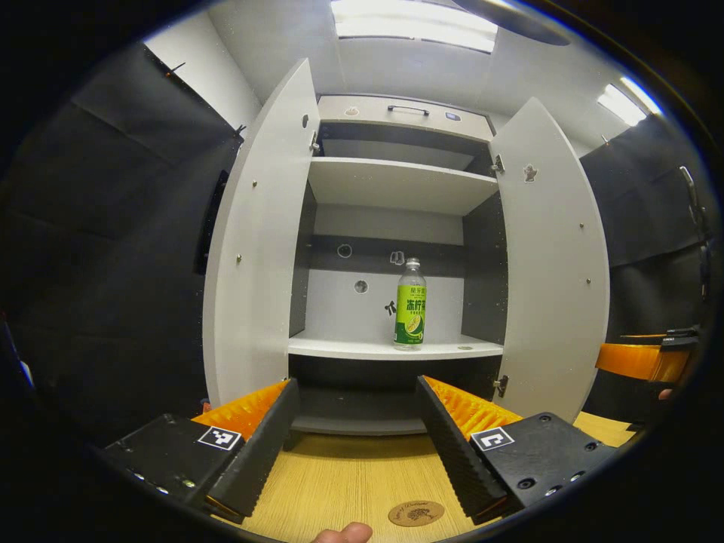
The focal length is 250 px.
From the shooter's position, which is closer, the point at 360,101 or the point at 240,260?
the point at 240,260

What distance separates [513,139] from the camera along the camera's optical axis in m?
0.40

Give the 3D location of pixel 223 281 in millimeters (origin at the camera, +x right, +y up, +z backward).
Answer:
(-113, -9, -177)

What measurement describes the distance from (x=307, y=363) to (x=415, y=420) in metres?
0.36

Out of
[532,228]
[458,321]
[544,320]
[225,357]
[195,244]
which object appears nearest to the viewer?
[225,357]

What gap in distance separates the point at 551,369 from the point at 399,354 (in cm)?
28.8

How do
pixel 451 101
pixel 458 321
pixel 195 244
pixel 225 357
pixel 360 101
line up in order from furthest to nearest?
pixel 451 101, pixel 195 244, pixel 458 321, pixel 360 101, pixel 225 357

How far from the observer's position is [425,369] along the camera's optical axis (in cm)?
67.6

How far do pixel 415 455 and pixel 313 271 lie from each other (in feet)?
2.13

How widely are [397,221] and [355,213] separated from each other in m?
0.13

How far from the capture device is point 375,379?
2.190 feet

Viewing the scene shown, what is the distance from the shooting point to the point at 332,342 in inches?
20.54

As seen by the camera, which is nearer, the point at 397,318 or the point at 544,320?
the point at 544,320

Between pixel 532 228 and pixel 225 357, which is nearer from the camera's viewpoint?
pixel 225 357

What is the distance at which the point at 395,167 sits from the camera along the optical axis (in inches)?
19.47

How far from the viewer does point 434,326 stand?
710 millimetres

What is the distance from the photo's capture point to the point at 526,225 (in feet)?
1.33

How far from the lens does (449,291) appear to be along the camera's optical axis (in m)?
0.72

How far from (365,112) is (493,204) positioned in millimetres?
429

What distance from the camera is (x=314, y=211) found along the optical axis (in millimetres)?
677

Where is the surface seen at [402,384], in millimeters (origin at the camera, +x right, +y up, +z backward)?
(123, -393, -671)

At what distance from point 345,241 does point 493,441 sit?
0.68m

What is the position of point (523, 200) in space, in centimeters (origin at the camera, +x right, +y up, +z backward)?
(33.8, 17.1, -41.1)
